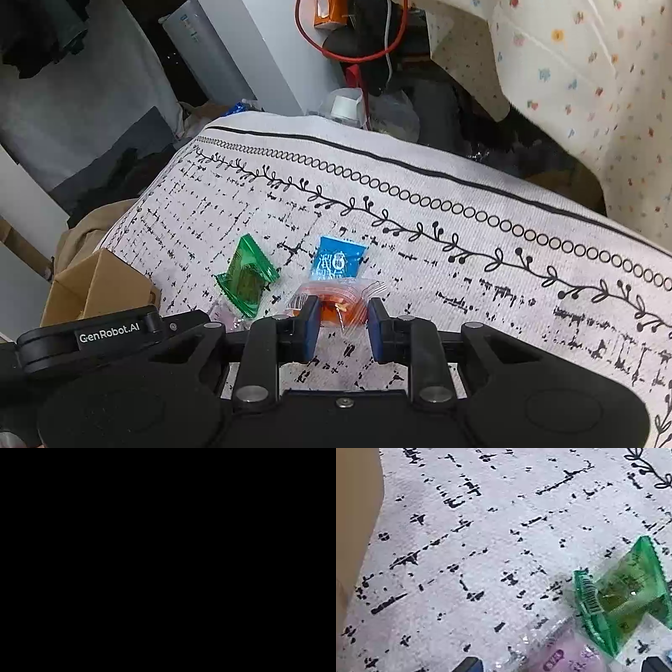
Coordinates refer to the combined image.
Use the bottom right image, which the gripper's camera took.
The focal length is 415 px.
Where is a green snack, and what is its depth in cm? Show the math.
Location: (624, 593)
Endpoints: (580, 618), (665, 579)
Size in pixels = √((665 − 580)² + (618 − 579)²) = 94 px
Physical size ≈ 4.9 cm
Depth = focal length × physical size ÷ size in pixels = 415 × 4.9 ÷ 94 = 21.6 cm
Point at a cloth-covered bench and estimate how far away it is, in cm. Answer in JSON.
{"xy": [513, 462], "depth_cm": 27.3}
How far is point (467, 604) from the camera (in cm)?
21.1
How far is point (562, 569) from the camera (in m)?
0.239
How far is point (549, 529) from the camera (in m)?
0.250
